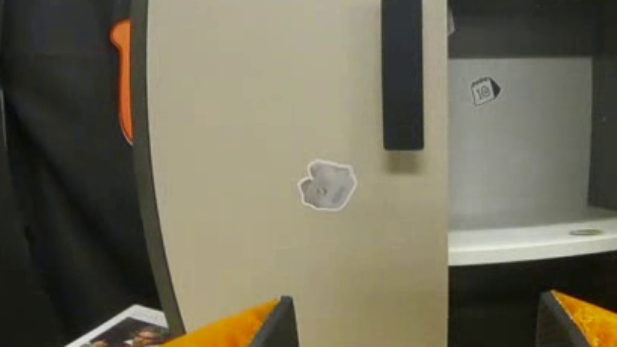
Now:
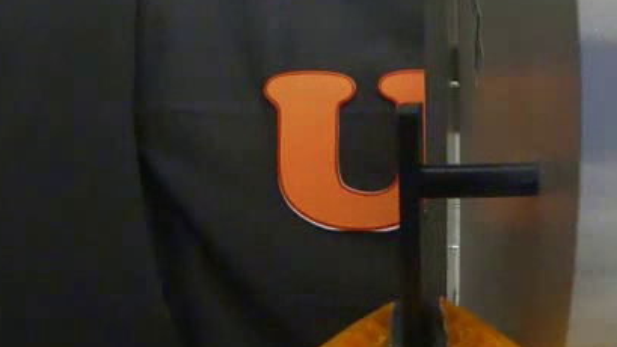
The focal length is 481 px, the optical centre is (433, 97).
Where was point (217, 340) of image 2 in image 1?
[80, 273]
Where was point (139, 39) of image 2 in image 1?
out of view
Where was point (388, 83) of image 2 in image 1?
hidden
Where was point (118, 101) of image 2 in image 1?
out of view
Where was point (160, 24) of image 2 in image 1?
out of view
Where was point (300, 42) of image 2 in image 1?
out of view
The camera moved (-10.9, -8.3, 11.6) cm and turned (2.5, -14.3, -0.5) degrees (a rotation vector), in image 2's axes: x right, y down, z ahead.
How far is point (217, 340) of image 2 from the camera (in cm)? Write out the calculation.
Match in image 1: (80, 273)
Lens distortion: too large to triangulate
Estimated depth ~ 70.6 cm
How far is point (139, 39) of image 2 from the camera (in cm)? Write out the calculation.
Match in image 1: out of view, so can't triangulate
Estimated depth ~ 70.9 cm
